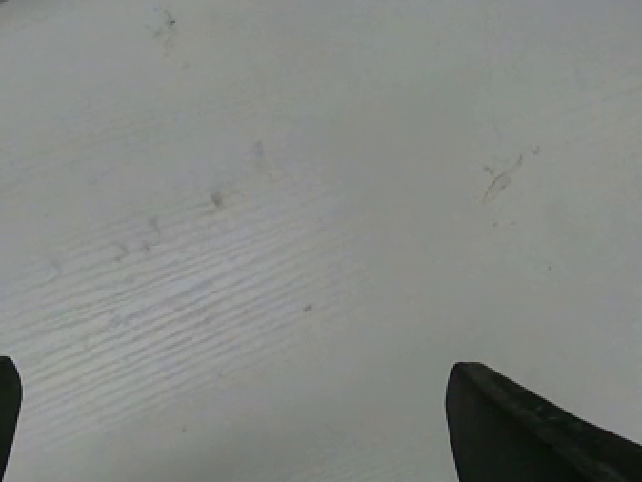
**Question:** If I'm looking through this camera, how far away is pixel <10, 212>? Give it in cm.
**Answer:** Its depth is about 31.3 centimeters.

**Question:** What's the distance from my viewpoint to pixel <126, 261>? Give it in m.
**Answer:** 0.317 meters, roughly.

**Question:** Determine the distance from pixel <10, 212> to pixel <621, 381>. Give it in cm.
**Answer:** approx 28.2 centimeters

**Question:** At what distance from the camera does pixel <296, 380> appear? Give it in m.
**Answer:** I'd say 0.320 meters.

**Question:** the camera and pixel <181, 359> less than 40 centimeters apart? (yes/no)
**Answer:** Yes

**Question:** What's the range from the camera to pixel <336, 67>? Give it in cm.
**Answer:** Pixel <336, 67> sits about 34.8 centimeters away.

